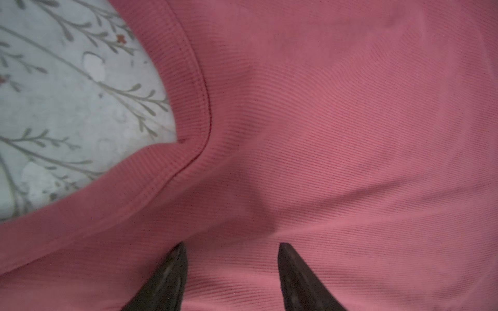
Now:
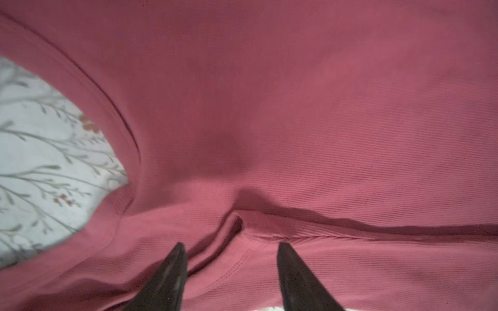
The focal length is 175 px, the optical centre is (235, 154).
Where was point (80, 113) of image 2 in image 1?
out of view
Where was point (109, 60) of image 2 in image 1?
out of view
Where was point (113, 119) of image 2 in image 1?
out of view
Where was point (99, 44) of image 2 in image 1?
out of view
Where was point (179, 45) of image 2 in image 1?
out of view
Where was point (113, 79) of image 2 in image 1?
out of view
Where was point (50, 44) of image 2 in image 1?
out of view
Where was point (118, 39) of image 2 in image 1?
out of view
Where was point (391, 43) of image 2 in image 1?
out of view
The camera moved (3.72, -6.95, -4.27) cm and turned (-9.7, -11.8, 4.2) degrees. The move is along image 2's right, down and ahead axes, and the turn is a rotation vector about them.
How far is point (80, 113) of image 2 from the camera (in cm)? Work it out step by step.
Same point in image 1: out of view, so can't triangulate
Estimated depth ≈ 10.8 cm
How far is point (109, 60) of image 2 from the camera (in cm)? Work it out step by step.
Same point in image 1: out of view, so can't triangulate
Estimated depth ≈ 10.1 cm
